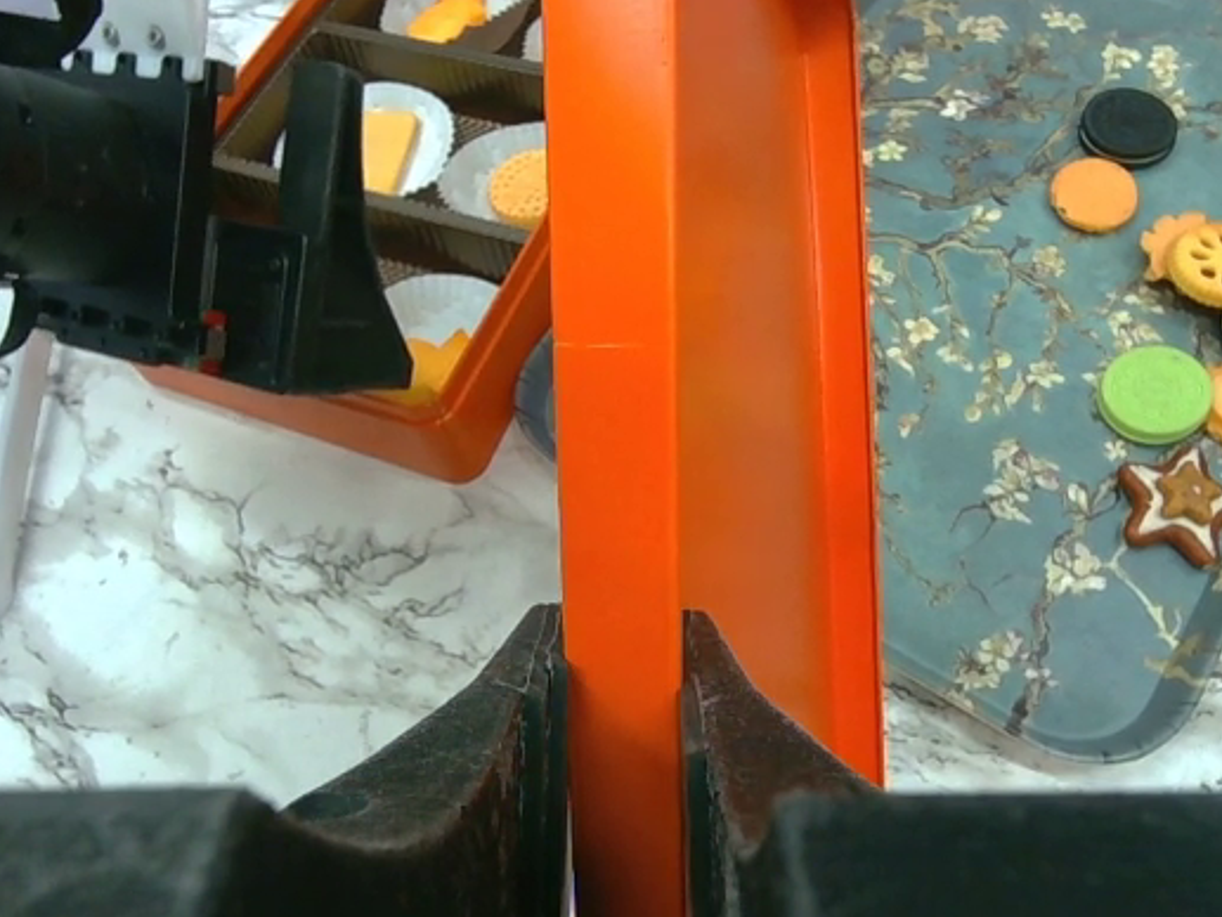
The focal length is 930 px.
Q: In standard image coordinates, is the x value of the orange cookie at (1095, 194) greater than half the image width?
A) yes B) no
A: A)
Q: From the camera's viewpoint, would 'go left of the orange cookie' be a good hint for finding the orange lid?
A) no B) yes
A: B)
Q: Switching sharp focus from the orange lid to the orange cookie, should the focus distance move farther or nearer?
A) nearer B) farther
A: B)
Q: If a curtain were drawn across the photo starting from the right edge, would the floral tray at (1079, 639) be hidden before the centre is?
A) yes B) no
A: A)
